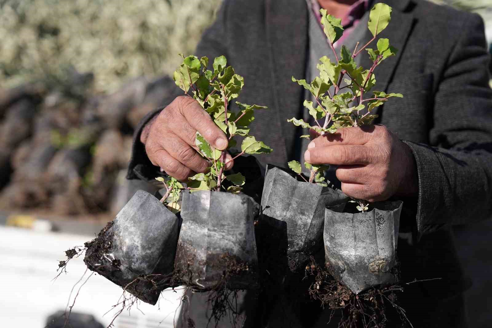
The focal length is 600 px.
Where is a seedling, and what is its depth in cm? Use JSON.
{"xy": [354, 91], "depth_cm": 64.7}
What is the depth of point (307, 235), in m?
0.65
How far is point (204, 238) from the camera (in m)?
0.62
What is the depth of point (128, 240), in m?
0.64
